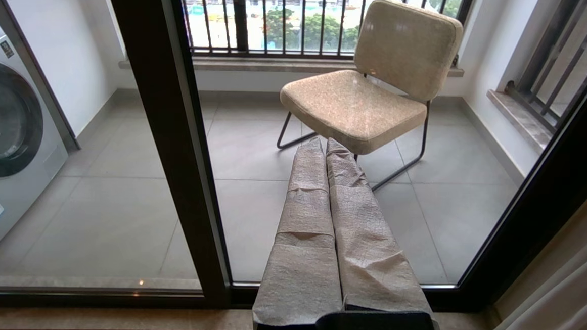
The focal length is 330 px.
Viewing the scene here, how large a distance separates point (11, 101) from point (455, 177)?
213.8 centimetres

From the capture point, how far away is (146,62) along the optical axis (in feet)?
2.028

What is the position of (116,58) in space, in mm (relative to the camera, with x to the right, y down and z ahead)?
(-1151, -688, 2150)

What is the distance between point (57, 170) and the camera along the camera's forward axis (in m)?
1.724

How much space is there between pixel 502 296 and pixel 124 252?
4.796 feet

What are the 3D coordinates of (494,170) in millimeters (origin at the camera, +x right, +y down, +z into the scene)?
(1099, 33, 1770)

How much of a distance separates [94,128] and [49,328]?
1.227 metres

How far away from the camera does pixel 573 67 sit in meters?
1.488

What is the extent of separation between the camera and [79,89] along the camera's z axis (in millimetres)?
1898

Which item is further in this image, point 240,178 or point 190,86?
point 240,178

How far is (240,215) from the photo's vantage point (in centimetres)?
159.5

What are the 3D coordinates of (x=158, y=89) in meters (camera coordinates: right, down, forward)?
(-0.266, -0.147, 0.653)

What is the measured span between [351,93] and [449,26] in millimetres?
526

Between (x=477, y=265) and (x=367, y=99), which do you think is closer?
(x=477, y=265)

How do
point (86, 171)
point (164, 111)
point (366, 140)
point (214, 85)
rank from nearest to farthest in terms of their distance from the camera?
point (164, 111)
point (366, 140)
point (86, 171)
point (214, 85)

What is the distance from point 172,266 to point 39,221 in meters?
0.717

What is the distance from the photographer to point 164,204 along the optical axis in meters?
1.617

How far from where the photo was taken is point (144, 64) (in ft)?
2.038

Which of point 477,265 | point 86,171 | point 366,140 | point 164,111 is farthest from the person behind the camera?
point 86,171

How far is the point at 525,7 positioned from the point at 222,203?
72.62 inches

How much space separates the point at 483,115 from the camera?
1978 millimetres

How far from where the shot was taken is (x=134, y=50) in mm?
601
